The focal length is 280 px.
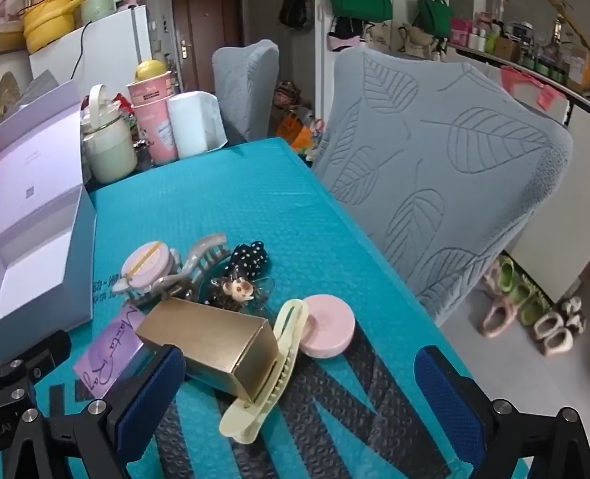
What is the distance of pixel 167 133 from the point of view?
0.45 meters

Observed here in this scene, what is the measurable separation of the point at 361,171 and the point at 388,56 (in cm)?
22.2

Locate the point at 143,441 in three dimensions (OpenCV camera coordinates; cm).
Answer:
(-4.9, 6.2, 6.2)

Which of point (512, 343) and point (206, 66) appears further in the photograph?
point (206, 66)

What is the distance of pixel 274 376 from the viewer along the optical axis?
0.564 ft

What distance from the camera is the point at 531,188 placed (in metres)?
0.17

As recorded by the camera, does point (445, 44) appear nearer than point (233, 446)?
No

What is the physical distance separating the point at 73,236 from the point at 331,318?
0.29m

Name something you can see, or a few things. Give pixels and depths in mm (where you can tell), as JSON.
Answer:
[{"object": "cream hair clip", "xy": [267, 373], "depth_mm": 170}, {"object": "polka-dot hair tie", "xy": [251, 255]}]

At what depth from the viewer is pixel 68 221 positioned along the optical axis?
345 millimetres

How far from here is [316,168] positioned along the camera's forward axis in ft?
1.79

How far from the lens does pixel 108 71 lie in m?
0.75

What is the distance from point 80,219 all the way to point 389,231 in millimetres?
412

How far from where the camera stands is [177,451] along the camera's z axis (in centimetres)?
14.5

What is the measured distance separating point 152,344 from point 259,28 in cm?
356.3

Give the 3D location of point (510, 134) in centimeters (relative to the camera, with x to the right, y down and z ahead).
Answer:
(20.9, -11.0, 20.1)

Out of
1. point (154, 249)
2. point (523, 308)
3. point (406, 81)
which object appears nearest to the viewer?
point (154, 249)

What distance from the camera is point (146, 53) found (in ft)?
2.58
